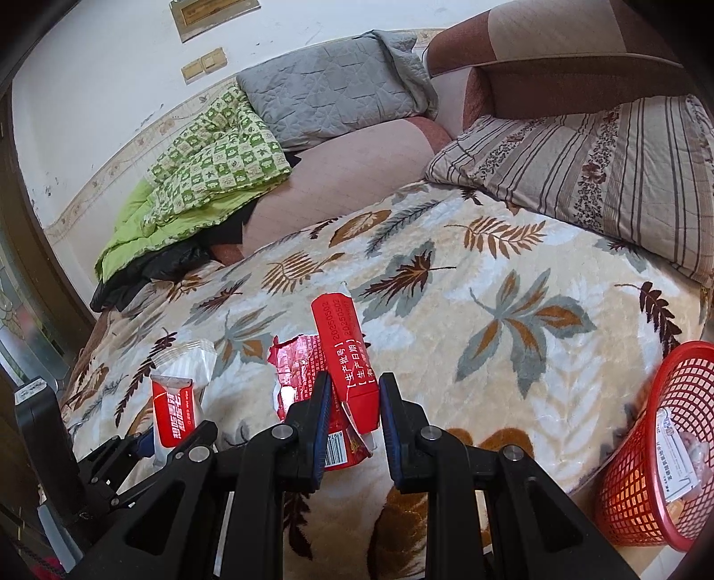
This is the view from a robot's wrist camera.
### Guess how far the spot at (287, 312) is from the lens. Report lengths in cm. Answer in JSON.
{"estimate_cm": 40}

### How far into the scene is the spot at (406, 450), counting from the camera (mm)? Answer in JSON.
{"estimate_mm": 72}

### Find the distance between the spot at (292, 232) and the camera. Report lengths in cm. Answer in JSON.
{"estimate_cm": 71}

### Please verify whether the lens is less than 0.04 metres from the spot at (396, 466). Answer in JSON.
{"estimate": false}

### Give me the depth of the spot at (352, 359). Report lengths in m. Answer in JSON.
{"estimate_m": 0.12}

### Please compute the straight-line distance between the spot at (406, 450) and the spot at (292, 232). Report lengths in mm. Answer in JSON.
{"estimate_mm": 709}

